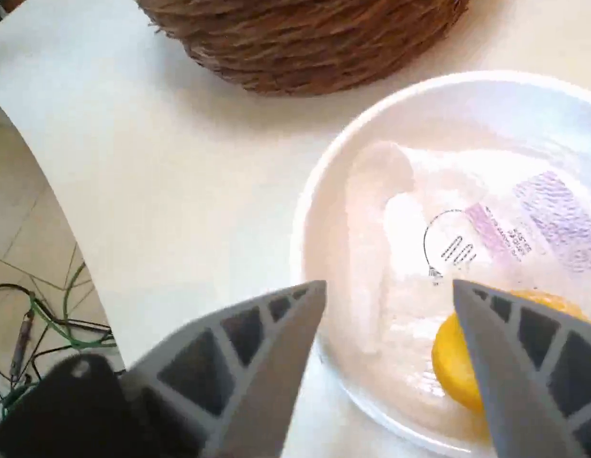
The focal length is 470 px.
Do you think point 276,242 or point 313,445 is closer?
point 313,445

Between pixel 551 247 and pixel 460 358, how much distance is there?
7.1cm

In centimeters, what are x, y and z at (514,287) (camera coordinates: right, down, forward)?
(8.3, 2.4, 17.2)

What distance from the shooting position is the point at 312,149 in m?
0.245

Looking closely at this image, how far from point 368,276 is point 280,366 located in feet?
0.278

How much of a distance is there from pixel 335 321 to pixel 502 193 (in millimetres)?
90

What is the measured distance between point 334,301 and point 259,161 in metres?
0.113

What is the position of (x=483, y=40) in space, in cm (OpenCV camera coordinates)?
(10.6, -10.8, 24.4)

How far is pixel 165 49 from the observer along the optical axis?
1.038ft

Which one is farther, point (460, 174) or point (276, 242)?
point (276, 242)

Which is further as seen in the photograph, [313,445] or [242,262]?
[242,262]

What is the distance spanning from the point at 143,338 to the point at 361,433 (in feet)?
0.354

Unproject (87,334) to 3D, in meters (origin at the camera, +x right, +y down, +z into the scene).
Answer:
(-0.481, 0.244, 1.139)

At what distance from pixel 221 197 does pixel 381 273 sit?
10.4 cm

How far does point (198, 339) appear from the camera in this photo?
9.7cm

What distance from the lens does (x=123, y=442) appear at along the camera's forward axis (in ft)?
0.238

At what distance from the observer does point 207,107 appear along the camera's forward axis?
11.01 inches

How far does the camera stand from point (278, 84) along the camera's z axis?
24.8cm

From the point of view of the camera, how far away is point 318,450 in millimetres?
185

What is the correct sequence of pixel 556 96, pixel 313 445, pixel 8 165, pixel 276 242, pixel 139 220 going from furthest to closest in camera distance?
pixel 8 165, pixel 139 220, pixel 276 242, pixel 313 445, pixel 556 96

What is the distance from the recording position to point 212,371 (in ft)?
0.312

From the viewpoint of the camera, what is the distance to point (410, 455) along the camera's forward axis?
0.570 feet

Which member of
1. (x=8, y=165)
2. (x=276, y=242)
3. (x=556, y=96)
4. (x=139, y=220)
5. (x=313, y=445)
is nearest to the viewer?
(x=556, y=96)
